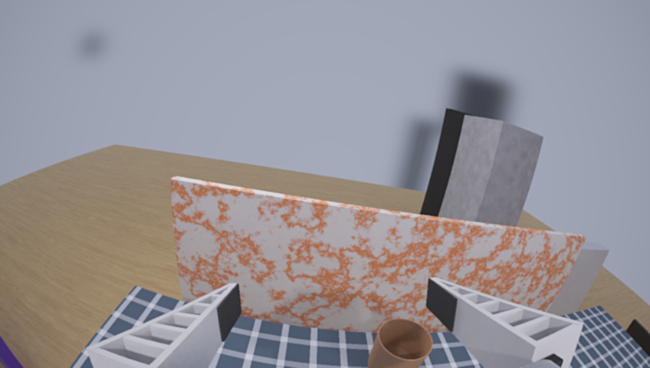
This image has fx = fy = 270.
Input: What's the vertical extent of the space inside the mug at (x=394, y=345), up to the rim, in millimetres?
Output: 59
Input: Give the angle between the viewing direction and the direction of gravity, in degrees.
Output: 73
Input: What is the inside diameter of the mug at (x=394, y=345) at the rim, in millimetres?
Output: 77
